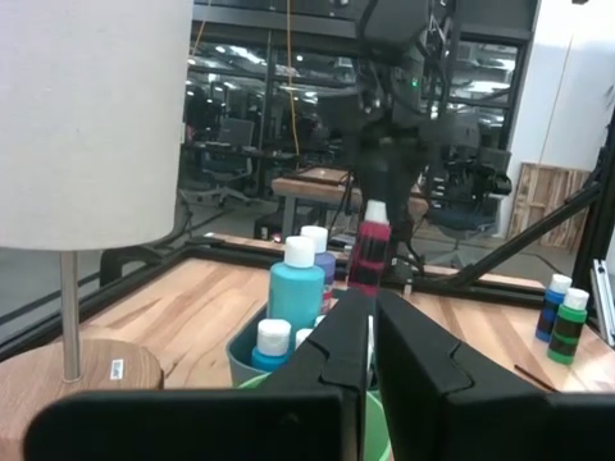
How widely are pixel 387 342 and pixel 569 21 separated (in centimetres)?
423.3

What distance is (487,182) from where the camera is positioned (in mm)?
1956

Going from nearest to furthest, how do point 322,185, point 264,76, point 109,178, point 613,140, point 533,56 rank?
point 109,178 < point 613,140 < point 322,185 < point 533,56 < point 264,76

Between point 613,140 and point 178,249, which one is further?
point 178,249

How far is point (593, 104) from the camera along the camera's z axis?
330.3cm

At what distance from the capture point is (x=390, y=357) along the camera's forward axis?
84 mm

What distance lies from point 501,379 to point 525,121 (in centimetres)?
405.3

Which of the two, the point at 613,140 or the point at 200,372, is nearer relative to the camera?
the point at 200,372

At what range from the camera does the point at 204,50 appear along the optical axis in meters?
4.235

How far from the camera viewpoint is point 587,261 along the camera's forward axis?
0.689 metres

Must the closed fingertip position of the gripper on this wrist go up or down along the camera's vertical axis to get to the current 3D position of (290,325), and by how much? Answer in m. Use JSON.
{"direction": "down", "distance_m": 0.064}

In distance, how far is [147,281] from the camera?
68.8 centimetres

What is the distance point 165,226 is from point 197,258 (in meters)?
0.498

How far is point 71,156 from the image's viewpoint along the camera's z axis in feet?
0.872

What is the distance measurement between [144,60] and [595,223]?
73.1 cm

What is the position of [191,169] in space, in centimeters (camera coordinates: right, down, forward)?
(-117.5, -62.2, 436.0)

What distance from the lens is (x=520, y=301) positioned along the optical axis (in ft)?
2.405

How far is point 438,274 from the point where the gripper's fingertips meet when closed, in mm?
752

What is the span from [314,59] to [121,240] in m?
3.980

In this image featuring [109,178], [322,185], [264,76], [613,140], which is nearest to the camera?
[109,178]

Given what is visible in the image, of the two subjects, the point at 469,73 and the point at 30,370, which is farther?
the point at 469,73

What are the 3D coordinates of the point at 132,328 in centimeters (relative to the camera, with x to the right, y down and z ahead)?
(-21.8, 12.3, 53.8)

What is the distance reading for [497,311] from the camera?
2.290 feet

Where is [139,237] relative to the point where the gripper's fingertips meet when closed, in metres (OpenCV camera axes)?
(-0.140, -0.015, 0.203)

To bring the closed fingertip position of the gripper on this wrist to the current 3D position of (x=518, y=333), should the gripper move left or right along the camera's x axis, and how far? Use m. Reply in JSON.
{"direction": "right", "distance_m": 0.313}

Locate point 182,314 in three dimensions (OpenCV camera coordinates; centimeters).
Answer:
(-17.2, 11.6, 58.9)
